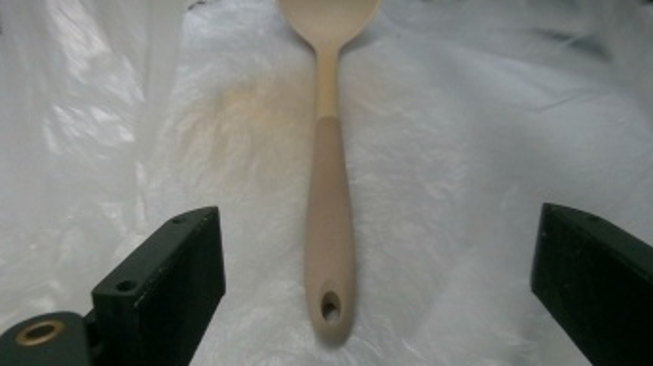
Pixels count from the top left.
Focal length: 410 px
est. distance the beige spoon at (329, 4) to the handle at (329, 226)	20.0cm
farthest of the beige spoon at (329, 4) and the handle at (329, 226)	The beige spoon
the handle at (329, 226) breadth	2.1cm
